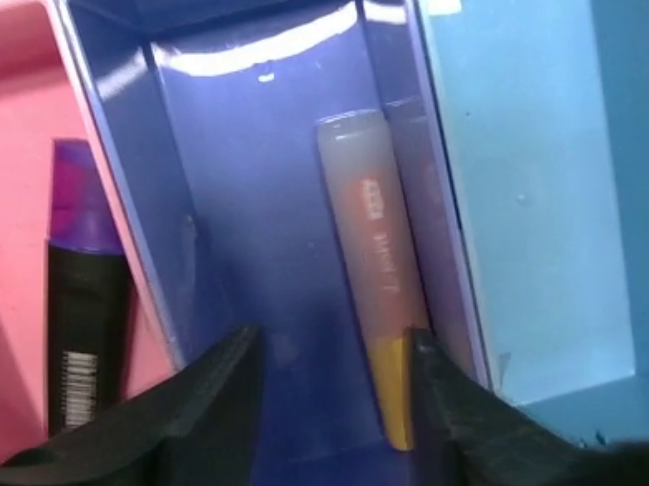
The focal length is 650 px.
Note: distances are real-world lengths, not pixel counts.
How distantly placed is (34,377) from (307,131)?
0.127 meters

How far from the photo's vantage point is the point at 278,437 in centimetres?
23.1

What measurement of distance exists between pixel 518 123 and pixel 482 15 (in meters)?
0.037

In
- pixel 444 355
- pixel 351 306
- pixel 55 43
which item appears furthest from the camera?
pixel 351 306

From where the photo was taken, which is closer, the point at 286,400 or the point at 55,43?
the point at 55,43

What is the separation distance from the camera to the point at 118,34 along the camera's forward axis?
17.5 centimetres

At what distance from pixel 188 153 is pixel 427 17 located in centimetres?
9.9

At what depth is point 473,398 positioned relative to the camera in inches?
3.83

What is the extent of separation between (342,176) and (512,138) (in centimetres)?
6.0

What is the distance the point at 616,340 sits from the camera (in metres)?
0.237

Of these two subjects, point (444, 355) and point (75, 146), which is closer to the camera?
point (444, 355)

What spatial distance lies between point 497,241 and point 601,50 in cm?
7.1

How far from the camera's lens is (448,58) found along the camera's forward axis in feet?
0.698

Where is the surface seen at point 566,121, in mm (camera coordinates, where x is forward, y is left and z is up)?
(219, -82, 41)

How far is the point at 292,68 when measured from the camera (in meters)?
0.210

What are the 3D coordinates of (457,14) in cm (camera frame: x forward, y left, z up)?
(21.0, -4.3, 7.4)

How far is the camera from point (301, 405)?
235 mm

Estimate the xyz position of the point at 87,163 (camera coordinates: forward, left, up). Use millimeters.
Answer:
(198, 71, 24)

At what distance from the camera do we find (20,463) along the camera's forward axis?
7.2cm

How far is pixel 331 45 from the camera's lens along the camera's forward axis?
0.686 feet

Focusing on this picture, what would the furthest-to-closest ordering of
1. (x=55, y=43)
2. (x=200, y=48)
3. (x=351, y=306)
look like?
(x=351, y=306) → (x=200, y=48) → (x=55, y=43)

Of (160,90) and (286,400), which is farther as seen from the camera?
(286,400)

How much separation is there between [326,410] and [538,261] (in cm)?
9.3
